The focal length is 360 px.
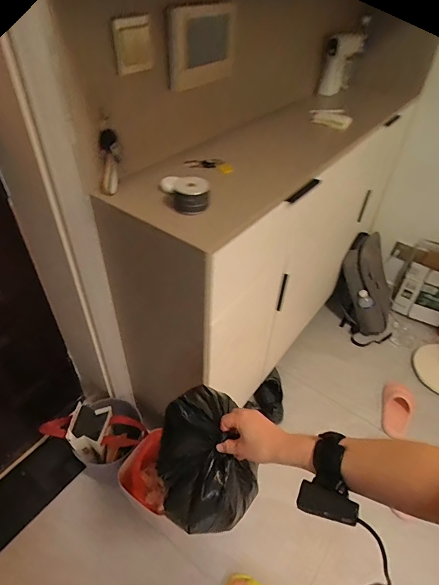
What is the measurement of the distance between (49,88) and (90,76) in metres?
0.08

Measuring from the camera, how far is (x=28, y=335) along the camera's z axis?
41.60 inches

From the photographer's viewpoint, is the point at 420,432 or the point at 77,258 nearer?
the point at 77,258

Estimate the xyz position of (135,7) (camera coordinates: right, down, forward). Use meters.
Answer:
(-0.146, -0.498, 0.632)

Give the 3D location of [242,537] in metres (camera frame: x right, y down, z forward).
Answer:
(0.067, 0.714, 1.055)

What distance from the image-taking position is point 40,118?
631 millimetres

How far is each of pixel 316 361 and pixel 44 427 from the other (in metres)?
1.08

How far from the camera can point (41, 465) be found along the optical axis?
4.365ft

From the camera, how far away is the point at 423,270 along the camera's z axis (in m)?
1.55

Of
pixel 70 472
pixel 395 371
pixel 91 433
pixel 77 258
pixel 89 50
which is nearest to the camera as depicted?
pixel 89 50

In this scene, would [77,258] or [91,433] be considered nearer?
[77,258]

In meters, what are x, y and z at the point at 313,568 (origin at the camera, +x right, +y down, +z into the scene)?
(0.261, 0.769, 1.009)

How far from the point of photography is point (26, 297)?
1.00m

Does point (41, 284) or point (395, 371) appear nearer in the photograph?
point (41, 284)

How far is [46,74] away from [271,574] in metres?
1.31

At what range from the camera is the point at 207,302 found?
2.357ft

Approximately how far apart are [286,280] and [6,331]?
79.1 centimetres

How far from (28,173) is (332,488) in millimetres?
847

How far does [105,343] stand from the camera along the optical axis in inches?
40.18

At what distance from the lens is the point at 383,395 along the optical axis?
1417 mm

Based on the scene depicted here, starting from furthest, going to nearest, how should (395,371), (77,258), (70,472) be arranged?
(395,371), (70,472), (77,258)

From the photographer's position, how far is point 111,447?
3.578 feet

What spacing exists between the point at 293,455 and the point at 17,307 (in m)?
0.85
